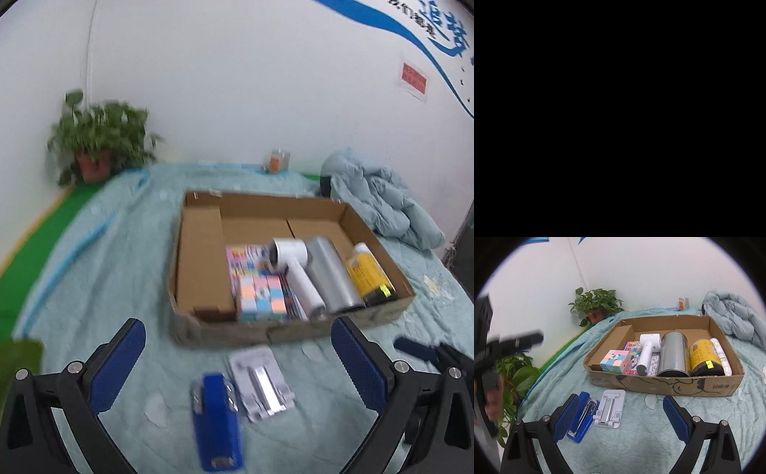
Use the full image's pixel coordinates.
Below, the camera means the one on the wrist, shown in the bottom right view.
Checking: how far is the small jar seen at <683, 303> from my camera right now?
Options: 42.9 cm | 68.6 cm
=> 68.6 cm
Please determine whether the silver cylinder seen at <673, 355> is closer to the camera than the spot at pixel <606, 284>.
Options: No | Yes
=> Yes
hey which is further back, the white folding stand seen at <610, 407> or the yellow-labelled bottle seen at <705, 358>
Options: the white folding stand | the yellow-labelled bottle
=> the white folding stand
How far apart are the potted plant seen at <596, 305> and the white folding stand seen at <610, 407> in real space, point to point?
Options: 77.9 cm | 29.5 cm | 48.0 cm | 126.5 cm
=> 77.9 cm
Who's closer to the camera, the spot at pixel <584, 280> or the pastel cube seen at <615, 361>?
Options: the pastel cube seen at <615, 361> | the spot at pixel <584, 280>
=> the pastel cube seen at <615, 361>
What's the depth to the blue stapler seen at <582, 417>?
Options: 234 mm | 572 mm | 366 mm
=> 234 mm
